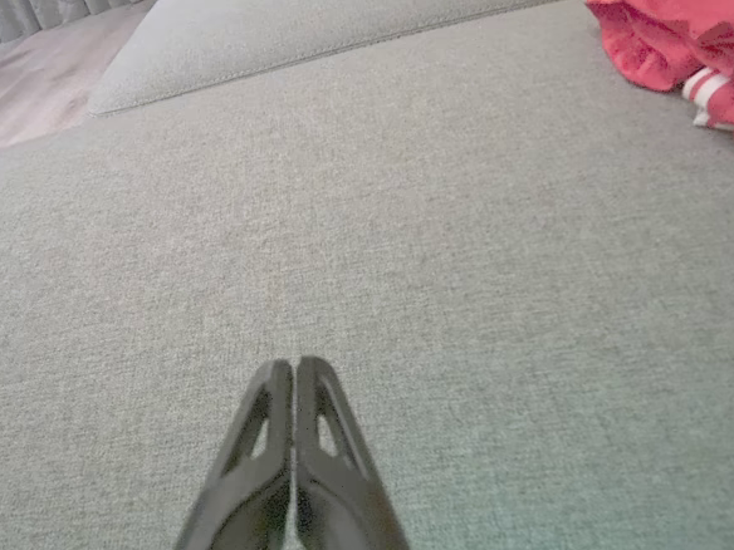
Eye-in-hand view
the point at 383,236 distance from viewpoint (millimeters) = 229
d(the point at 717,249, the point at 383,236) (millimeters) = 103
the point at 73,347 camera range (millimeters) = 213
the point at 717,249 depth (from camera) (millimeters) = 202
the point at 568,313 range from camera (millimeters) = 190
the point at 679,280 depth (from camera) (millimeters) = 194
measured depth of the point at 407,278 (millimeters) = 210
